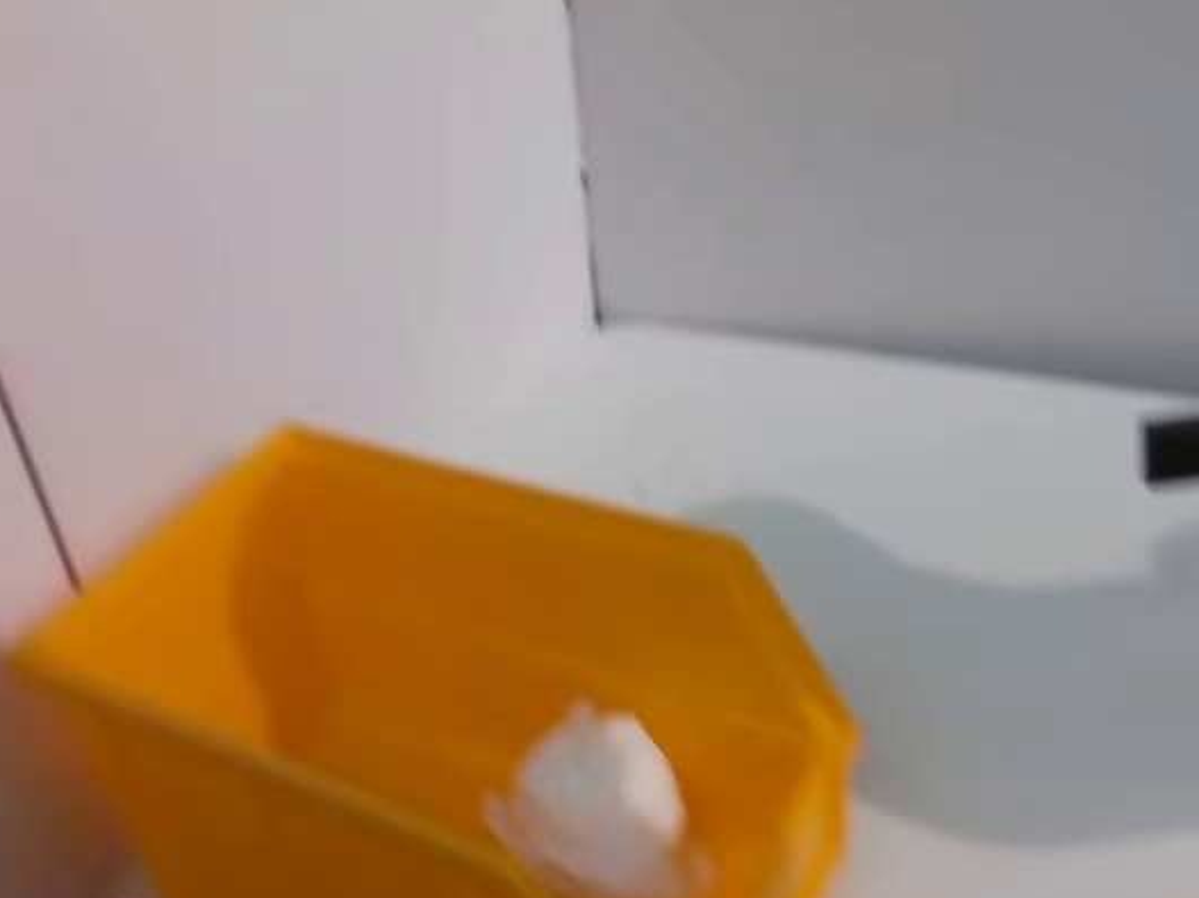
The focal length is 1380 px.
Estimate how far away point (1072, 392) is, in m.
0.666
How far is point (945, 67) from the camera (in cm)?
63.1
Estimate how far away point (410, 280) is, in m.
0.604
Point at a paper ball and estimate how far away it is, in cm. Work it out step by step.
Pixel: (597, 808)
Edges: (534, 743), (686, 896)
Apparent span = √((686 − 534)² + (896 − 743)²) = 216 px
Actual span ≈ 6.5 cm
Distance = focal length × actual span ÷ apparent span = 1380 × 6.5 ÷ 216 = 41.5 cm
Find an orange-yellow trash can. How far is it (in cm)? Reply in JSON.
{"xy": [315, 719], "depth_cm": 53.2}
